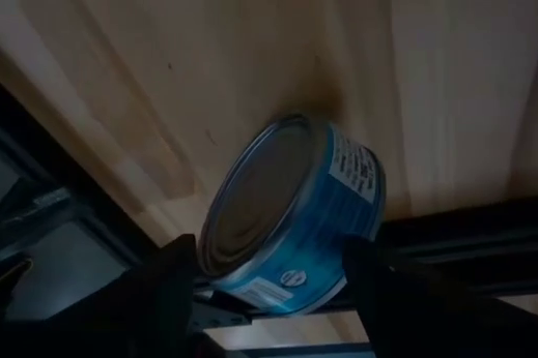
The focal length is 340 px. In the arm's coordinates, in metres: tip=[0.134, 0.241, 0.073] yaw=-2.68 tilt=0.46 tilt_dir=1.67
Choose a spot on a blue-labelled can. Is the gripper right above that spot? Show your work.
Blue-labelled can: at (291, 214)
Spot straight below the gripper: (275, 248)
Gap right in the picture ≈ 0.004 m
Gap up in the picture ≈ 0.014 m
Picture right, in the arm's axes = (cos(yaw), sin(yaw)) = (cos(-2.68), sin(-2.68)) = (-0.895, -0.445)
Picture up, in the arm's axes = (-sin(yaw), cos(yaw)) = (0.445, -0.895)
Move = gap right × picture right + gap up × picture up = 0.004 × (-0.895, -0.445) + 0.014 × (0.445, -0.895) = (0.003, -0.014) m
Goal = tip + move = (0.134, 0.241) + (0.003, -0.014) = (0.137, 0.227) m
Distance to move = √(0.003² + (-0.014)²) = 0.014 m
Lined up (within 0.02 m)? 0.014 < 0.02, so yes
